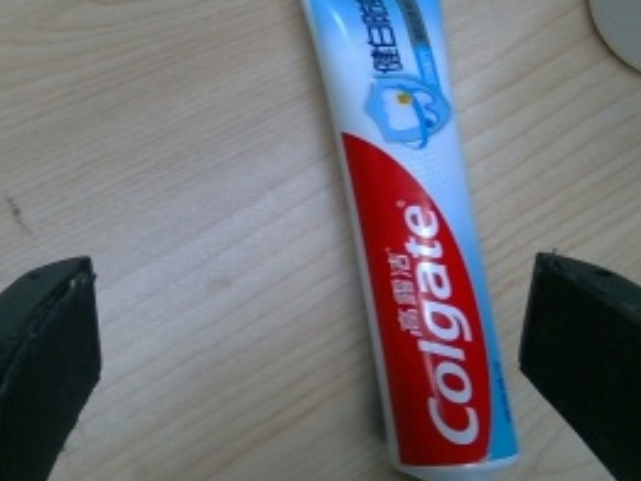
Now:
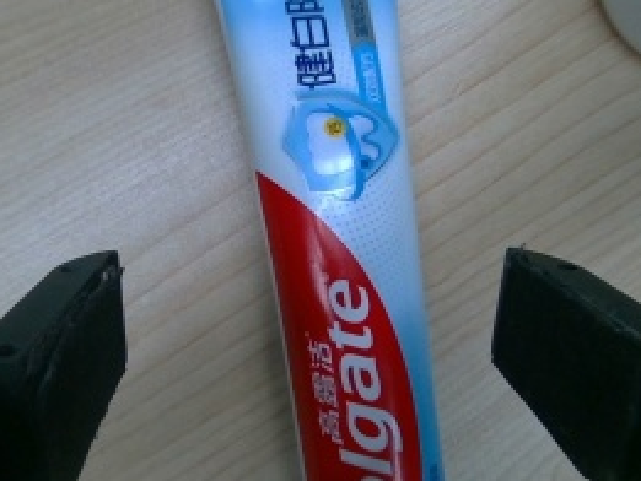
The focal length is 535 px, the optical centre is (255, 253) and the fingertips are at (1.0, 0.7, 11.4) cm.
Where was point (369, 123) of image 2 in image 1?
[429, 98]
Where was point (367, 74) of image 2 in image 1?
[425, 65]
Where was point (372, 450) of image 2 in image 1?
[446, 339]
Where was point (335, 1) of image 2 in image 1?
[398, 17]
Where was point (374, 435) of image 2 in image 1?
[447, 327]
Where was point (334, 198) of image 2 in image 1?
[406, 146]
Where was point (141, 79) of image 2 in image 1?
[244, 77]
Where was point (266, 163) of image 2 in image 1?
[351, 124]
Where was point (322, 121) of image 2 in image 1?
[394, 94]
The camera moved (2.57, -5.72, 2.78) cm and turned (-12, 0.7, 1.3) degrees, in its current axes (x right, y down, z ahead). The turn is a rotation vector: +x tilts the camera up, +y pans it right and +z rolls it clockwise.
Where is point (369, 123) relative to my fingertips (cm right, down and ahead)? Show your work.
Same point in image 1: (429, 98)
Lens distortion: small
With the camera's turn undone = (429, 98) rotated by (12, -0.7, -1.3) degrees = (432, -37)
Parallax in y = -37 - 123 = -160 px
Pixels from centre = -37 - 253 = -290 px
Depth = (focal length · move down - pixels from centre · move ahead) / parallax = (535 · (-5.72) - (-290) · 2.78) / (-160) = (-3060.2 - (-806.2)) / (-160) = -2254 / (-160) = 14.1 cm
Right of the camera = (x - centre x) · depth / focal length = (369 - 255) · 14.1 / 535 = 3.0 cm
Down from the camera = (y - centre y) · depth / focal length = (123 - 253) · 14.1 / 535 = -3.4 cm
From the fingertips = (right, down, depth) - fingertips = (3.0, -3.4, 14.1) - (1.0, 0.7, 11.4) = (2.0, -4.1, 2.7) cm
Between the fingers? no
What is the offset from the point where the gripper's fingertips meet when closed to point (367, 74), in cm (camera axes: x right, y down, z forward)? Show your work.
Same point in image 1: (425, 65)
Lens distortion: small
With the camera's turn undone = (425, 65) rotated by (12, -0.7, -1.3) degrees = (429, -76)
Parallax in y = -76 - 74 = -150 px
Pixels from centre = -76 - 253 = -329 px
Depth = (focal length · move down - pixels from centre · move ahead) / parallax = (535 · (-5.72) - (-329) · 2.78) / (-150) = (-3060.2 - (-914.62)) / (-150) = -2145.58 / (-150) = 14.3 cm
Right of the camera = (x - centre x) · depth / focal length = (367 - 255) · 14.3 / 535 = 3.0 cm
Down from the camera = (y - centre y) · depth / focal length = (74 - 253) · 14.3 / 535 = -4.8 cm
From the fingertips = (right, down, depth) - fingertips = (3.0, -4.8, 14.3) - (1.0, 0.7, 11.4) = (2.0, -5.5, 2.9) cm
Between the fingers? no
